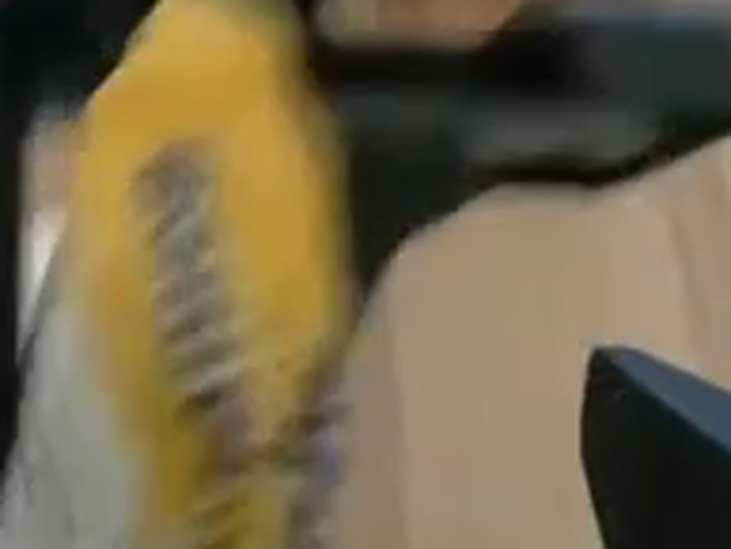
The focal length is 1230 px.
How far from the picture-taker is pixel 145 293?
13.5 cm

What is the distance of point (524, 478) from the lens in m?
0.351

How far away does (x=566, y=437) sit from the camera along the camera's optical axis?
36.3 cm

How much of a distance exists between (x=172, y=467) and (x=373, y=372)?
229 mm

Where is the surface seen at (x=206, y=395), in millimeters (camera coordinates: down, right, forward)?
(13, -18, 135)

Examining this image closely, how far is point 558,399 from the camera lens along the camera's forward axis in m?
0.370

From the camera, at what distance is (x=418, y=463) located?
13.66 inches

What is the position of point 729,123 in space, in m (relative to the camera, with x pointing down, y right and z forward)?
(-0.024, 0.057, 0.205)

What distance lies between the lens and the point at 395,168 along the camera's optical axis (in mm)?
186

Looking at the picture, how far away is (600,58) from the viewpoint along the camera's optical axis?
200mm

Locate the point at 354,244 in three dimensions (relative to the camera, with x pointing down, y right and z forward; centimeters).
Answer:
(-0.5, -0.2, 19.4)

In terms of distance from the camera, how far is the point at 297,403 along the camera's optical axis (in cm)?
13.9

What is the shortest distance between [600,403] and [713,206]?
34.2 centimetres

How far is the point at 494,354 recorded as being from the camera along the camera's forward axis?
376 mm
